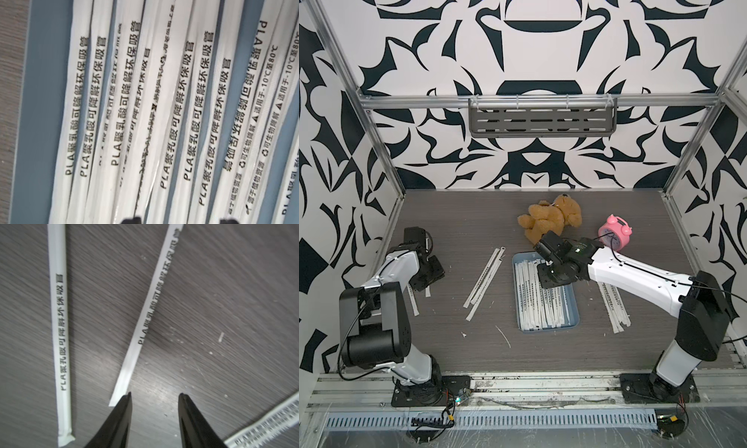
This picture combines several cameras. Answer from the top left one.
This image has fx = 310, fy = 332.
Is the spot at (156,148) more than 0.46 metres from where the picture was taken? Nope
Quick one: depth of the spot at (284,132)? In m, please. Roughly 0.19 metres from the viewpoint.
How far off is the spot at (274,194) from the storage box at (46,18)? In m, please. About 0.17 metres.
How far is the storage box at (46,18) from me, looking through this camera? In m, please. That's 0.18 metres.
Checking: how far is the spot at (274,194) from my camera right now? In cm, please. Approximately 20 centimetres.
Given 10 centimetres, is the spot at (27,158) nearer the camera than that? Nope
